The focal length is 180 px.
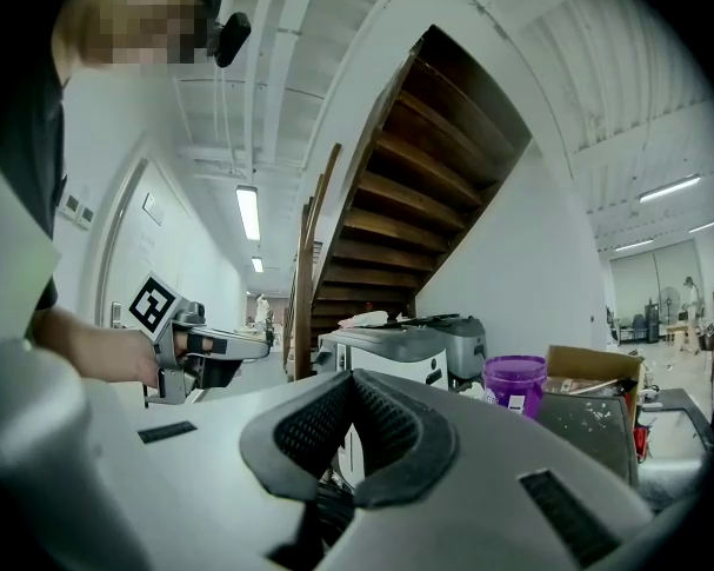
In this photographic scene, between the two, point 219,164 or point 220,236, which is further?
point 220,236

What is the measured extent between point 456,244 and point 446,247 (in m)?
0.111

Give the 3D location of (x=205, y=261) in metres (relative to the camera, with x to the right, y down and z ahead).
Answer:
(-2.005, -0.315, 1.911)

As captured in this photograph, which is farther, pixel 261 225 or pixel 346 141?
pixel 261 225

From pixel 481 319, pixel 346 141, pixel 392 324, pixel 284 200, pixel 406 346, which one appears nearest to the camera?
pixel 406 346

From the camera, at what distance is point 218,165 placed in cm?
114.3

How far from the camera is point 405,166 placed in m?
1.014

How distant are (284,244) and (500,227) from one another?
10.889 ft

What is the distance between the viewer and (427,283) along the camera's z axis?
196.0 cm

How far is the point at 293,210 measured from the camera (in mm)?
2200

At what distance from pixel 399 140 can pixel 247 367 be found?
419.4cm

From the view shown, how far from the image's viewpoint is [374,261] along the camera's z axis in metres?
1.546

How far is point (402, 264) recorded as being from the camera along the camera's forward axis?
65.00 inches

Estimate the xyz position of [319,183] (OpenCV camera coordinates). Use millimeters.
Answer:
(-329, -905, 1424)

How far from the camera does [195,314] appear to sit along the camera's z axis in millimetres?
202

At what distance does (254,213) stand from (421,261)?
189.9cm

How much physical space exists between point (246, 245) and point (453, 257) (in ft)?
11.632

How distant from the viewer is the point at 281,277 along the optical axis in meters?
4.479

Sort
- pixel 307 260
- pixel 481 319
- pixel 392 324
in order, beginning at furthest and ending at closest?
pixel 307 260 > pixel 481 319 > pixel 392 324

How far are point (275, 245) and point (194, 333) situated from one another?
350.2 cm

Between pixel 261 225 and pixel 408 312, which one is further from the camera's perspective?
pixel 261 225

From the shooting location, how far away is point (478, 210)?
138.1cm

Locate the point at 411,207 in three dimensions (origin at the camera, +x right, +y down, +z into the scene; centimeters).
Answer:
(40.3, -57.7, 123.1)
